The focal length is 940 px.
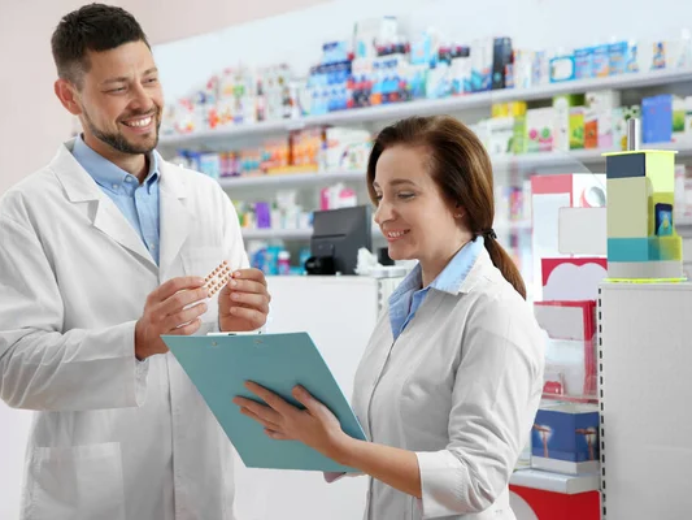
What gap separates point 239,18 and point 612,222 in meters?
5.42

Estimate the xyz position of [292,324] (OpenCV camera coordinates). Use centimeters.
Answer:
(-19, 23, 335)

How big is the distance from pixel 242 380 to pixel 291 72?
6108 millimetres

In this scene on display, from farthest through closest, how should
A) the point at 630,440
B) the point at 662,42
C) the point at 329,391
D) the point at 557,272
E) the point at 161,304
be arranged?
the point at 662,42 → the point at 557,272 → the point at 630,440 → the point at 161,304 → the point at 329,391

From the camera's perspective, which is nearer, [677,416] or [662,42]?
[677,416]

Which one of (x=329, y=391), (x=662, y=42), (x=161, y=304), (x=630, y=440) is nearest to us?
(x=329, y=391)

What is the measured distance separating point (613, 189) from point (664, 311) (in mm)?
317

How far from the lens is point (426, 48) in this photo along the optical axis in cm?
636

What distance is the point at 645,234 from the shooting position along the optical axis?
2.17 metres

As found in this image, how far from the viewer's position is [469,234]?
172cm

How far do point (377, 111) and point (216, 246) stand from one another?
4.46 metres

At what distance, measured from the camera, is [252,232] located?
756 centimetres

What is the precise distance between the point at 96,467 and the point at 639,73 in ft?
13.8

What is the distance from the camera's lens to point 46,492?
1.99m

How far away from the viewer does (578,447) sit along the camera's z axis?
7.38 feet

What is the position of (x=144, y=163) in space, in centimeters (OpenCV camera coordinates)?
(-48, -23, 224)

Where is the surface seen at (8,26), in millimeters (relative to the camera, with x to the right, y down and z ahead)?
(-2930, -2023, 8142)

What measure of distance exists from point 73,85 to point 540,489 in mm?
1486

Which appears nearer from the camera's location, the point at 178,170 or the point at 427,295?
the point at 427,295

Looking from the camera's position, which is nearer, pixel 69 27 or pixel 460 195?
pixel 460 195

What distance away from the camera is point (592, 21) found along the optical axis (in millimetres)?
5703

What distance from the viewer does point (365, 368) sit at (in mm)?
1751

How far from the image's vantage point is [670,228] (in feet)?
7.23
